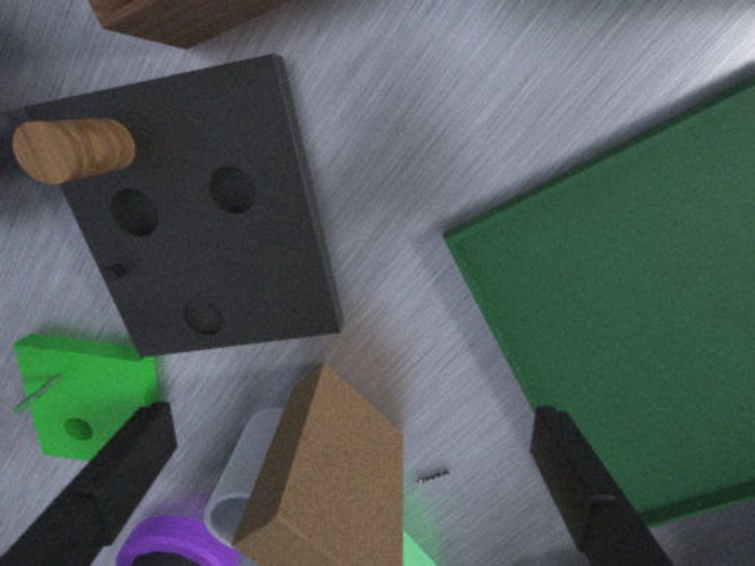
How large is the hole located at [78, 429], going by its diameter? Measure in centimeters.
1.9 cm

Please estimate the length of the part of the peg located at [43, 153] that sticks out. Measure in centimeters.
4.0 cm

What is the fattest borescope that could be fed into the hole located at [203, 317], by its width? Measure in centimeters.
2.3 cm

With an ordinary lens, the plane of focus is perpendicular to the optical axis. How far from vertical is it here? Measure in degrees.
66 deg

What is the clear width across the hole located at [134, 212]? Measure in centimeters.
2.4 cm

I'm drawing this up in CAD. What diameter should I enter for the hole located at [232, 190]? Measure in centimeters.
2.3 cm

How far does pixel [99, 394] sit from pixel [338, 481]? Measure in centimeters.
16.8 cm

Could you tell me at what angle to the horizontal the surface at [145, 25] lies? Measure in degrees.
90 deg

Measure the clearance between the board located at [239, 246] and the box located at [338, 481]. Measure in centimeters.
2.6 cm

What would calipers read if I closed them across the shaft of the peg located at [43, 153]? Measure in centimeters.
2.3 cm

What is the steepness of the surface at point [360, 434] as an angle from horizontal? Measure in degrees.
90 deg

